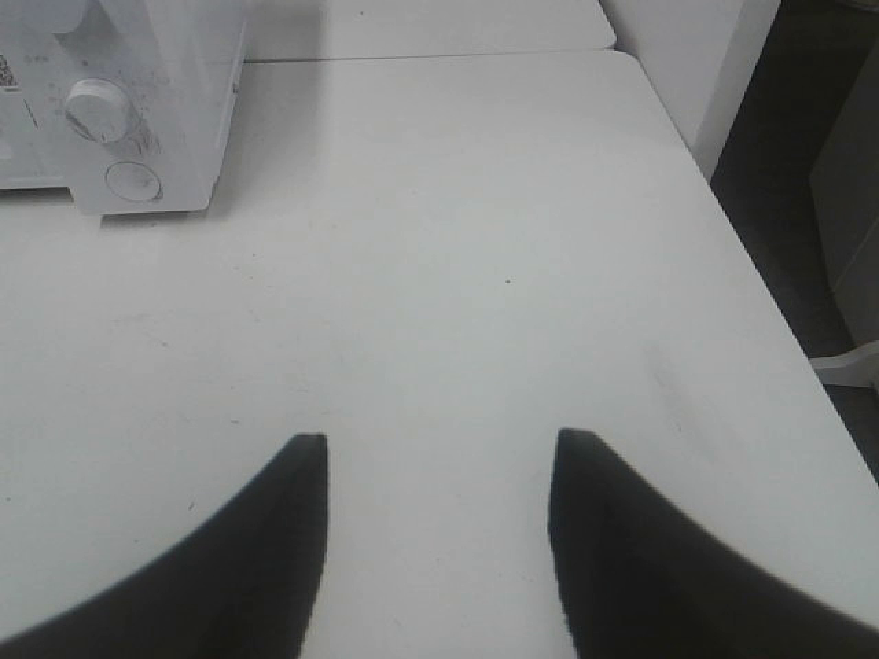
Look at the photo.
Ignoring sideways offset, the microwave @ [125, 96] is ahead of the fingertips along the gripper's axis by 35.7 cm.
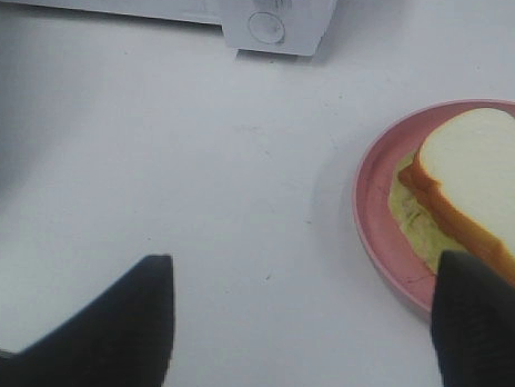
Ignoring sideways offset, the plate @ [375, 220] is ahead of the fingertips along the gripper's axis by 26.7 cm.
